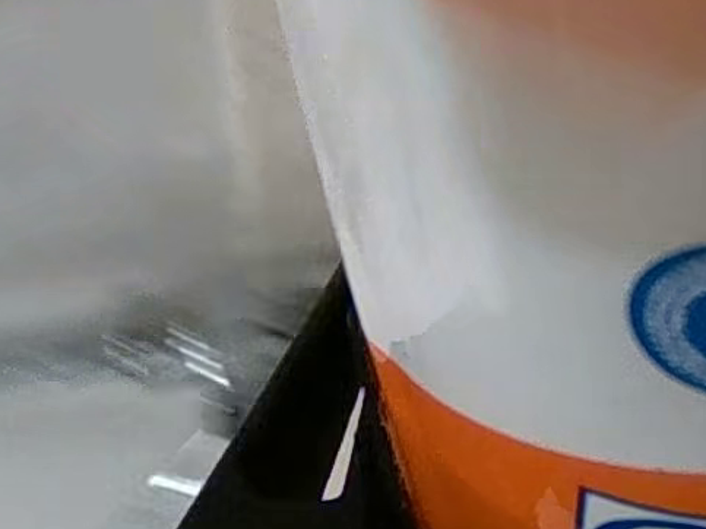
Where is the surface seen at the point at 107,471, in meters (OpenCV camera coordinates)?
(-0.127, 0.111, 0.541)

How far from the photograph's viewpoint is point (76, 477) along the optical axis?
53.8cm

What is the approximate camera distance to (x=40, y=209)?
47.9 centimetres

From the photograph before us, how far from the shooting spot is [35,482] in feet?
1.750

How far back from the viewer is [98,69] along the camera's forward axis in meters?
0.461

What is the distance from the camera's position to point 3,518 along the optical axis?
1.758ft

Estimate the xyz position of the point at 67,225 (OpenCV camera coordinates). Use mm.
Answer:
(-132, -19, 485)

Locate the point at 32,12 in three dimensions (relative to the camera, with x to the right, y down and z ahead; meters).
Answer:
(-0.135, -0.110, 0.446)

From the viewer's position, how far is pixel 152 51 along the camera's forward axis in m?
0.463

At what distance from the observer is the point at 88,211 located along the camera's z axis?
485mm

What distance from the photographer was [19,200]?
476 millimetres

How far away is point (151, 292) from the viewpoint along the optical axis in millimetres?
502
